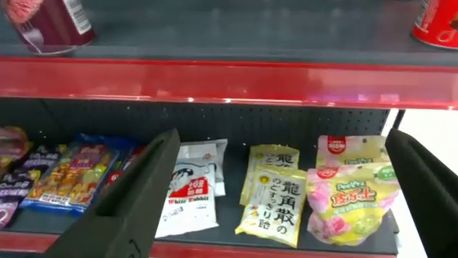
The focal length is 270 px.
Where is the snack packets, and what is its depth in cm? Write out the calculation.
Position in the image: (274, 205)
Opposite edges: (249, 195), (303, 208)
Apparent span = √((303 − 249)² + (208 − 195)²) = 56 px
True span ≈ 12.5 cm
Depth = focal length × true span / apparent span = 270 × 12.5 / 56 = 60.3 cm
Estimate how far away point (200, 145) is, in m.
0.68
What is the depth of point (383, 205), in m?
0.51
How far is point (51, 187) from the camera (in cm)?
64.7
